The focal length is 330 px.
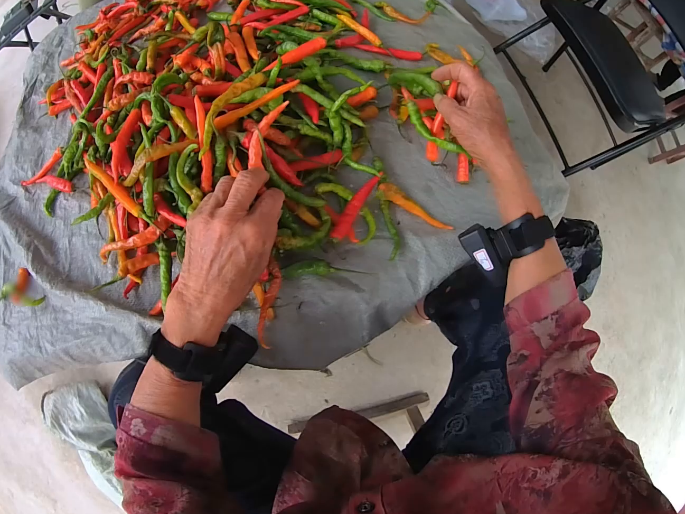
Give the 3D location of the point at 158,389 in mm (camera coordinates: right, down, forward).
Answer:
(-153, 112, 223)

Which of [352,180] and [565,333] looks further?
[352,180]

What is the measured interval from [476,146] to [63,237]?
1.671 feet

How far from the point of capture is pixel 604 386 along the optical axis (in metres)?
0.194

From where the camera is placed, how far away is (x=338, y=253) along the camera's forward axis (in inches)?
13.95

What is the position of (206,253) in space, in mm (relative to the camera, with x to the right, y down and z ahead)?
(-107, -2, 240)

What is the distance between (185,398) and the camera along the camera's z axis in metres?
0.236

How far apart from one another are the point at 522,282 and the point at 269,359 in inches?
10.51

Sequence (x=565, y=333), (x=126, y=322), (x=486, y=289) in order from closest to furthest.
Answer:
(x=565, y=333) < (x=126, y=322) < (x=486, y=289)

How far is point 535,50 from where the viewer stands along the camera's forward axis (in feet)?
3.131

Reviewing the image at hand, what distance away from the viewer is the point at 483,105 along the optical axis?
26.9 centimetres

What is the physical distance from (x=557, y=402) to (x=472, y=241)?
0.182m

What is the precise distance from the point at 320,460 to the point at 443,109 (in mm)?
439

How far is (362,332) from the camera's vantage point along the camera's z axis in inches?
13.74

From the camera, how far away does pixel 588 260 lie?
2.403 feet

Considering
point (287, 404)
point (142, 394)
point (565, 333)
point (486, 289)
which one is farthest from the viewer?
point (287, 404)

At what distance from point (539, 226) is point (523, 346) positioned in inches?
4.66

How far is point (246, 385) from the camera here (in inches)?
27.97

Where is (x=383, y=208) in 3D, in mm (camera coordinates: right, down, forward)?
(47, -55, 366)

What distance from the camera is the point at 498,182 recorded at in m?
0.281

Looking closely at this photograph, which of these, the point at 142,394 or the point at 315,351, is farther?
the point at 315,351

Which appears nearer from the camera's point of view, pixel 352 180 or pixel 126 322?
pixel 126 322

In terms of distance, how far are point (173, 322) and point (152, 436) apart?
106 millimetres
